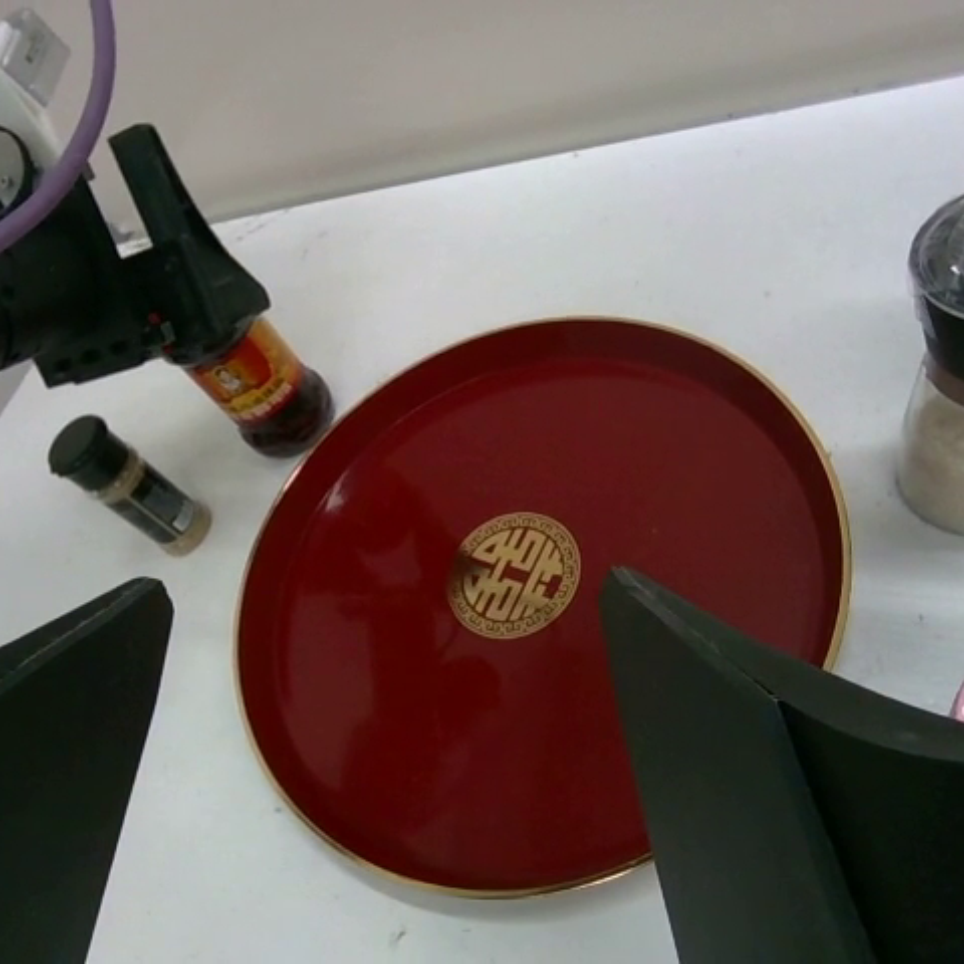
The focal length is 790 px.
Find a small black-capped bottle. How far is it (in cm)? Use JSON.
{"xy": [87, 452], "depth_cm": 44.1}
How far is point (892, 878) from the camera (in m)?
0.060
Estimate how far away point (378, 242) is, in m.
0.616
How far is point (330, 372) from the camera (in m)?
0.552
